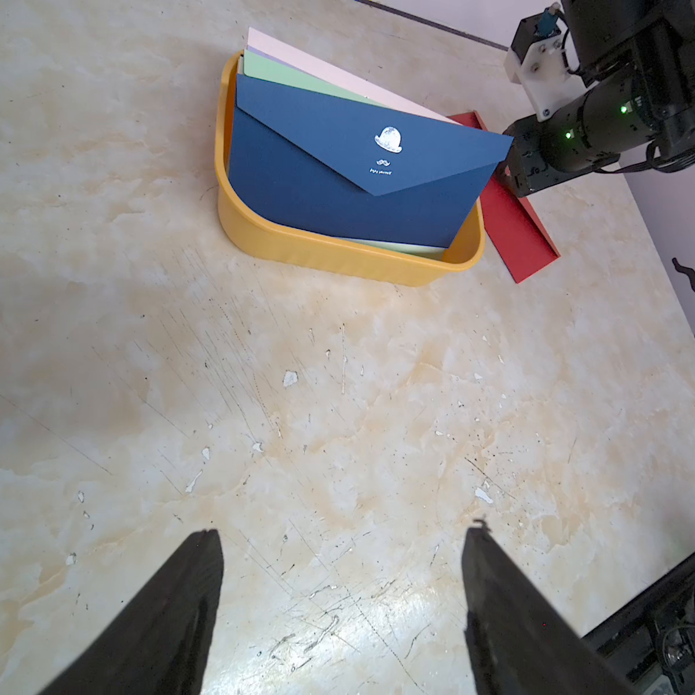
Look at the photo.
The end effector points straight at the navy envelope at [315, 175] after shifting 1.3 cm left and 5.6 cm up.
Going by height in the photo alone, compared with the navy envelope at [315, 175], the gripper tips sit lower.
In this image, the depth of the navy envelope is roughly 29.0 cm.
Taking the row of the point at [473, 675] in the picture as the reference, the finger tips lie above it.
